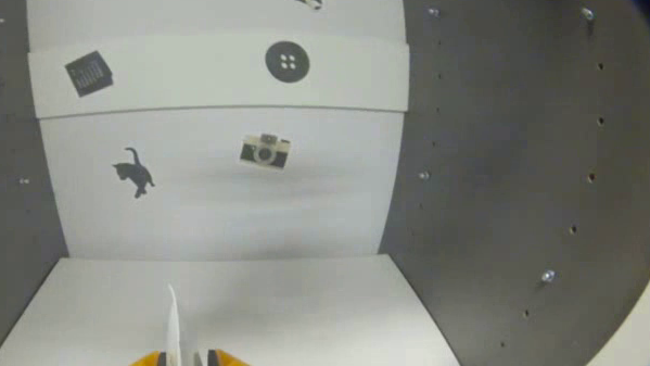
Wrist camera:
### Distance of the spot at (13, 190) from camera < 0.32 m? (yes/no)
yes

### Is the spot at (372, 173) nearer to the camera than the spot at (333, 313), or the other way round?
spot at (333, 313)

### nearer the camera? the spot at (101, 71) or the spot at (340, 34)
spot at (101, 71)

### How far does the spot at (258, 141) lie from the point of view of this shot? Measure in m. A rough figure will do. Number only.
0.30

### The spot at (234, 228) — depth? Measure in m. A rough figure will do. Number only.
0.32

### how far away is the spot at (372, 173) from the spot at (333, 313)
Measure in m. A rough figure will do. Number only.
0.15

